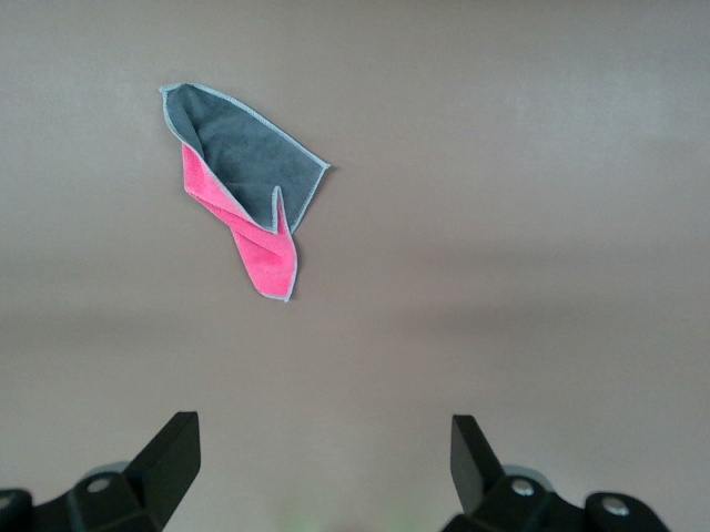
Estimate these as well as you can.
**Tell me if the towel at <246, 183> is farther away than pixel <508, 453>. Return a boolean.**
false

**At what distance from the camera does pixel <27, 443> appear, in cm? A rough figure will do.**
62cm

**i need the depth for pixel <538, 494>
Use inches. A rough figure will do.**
4in

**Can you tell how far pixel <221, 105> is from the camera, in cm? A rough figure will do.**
52cm

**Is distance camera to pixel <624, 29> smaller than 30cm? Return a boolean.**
false

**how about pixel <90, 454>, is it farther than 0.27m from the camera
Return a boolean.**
true

